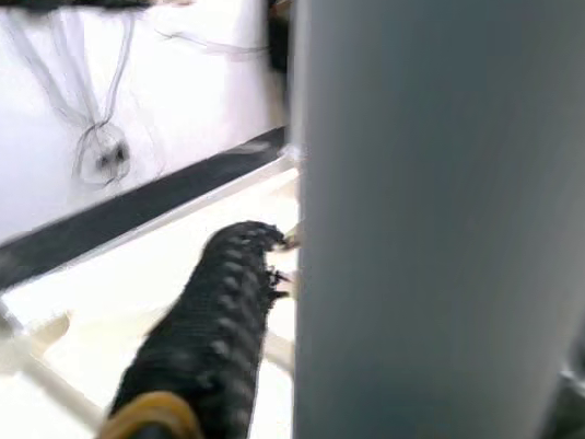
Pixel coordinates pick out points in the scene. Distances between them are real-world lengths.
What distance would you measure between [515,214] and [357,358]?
0.095ft

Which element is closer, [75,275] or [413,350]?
[413,350]

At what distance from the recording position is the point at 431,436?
6.2 cm

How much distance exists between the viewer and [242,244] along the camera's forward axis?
0.296 feet

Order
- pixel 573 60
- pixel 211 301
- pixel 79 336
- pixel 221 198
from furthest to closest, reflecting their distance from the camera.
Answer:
pixel 221 198, pixel 79 336, pixel 211 301, pixel 573 60

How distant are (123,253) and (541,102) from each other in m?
0.418

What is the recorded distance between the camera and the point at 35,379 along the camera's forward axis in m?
0.315

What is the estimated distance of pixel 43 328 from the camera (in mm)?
337

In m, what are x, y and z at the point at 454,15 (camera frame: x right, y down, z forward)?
(0.015, -0.018, 0.038)

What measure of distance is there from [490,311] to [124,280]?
1.270ft

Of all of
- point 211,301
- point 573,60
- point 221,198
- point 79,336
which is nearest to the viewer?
point 573,60

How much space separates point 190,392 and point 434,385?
0.114ft

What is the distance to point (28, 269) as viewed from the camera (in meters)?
0.466

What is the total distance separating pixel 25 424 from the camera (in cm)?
28.6

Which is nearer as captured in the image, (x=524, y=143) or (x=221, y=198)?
(x=524, y=143)

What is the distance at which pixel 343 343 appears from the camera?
6.1cm

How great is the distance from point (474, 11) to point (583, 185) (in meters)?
0.022

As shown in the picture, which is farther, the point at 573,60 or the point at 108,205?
the point at 108,205

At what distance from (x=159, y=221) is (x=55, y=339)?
154 millimetres

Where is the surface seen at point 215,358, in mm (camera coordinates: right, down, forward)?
(-12, 22, 70)

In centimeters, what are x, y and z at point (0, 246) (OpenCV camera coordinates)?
(-32.7, 3.0, 50.4)

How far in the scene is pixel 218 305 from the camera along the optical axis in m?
0.076

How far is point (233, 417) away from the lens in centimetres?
6.8
